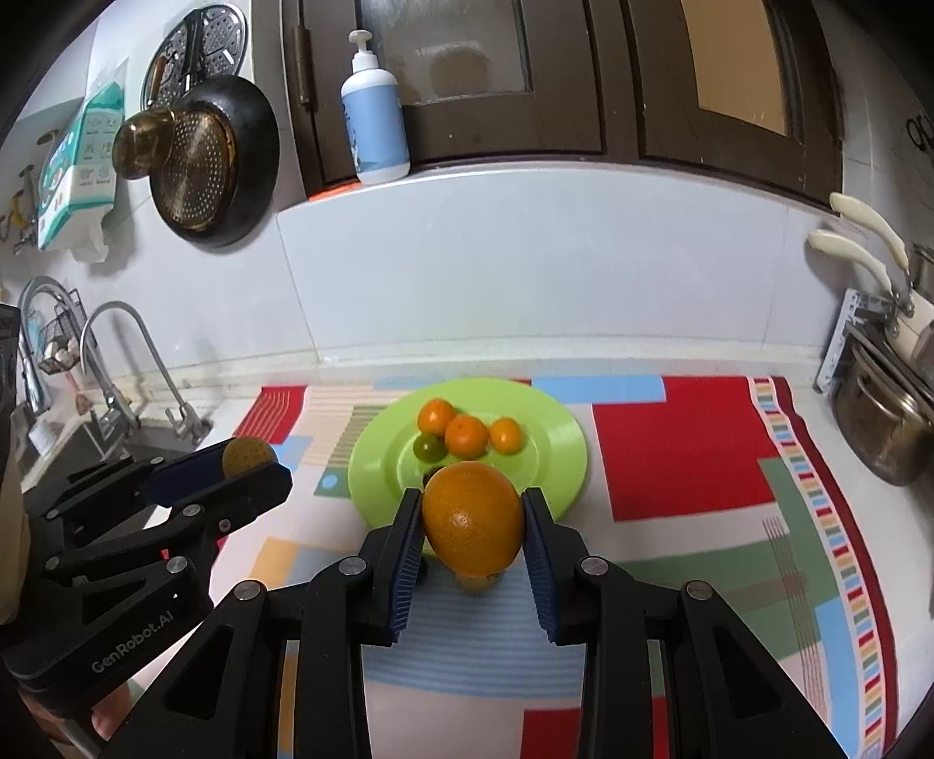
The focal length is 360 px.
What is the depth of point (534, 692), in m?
0.169
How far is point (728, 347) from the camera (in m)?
0.359
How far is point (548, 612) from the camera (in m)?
0.068
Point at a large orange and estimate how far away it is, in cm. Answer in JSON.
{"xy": [471, 509], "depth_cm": 9.9}
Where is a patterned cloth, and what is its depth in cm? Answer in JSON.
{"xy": [708, 480], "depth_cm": 27.8}
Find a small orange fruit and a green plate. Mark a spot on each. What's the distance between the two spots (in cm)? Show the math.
Small orange fruit: at (465, 436), depth ≈ 31.8 cm
Green plate: at (549, 462), depth ≈ 31.2 cm
Difference across the image ≈ 7.8 cm
Depth difference = 31.8 − 31.2 = 0.6 cm
Total distance = √(difference across the image² + depth difference²) = √(7.8² + 0.6²) = 7.8 cm
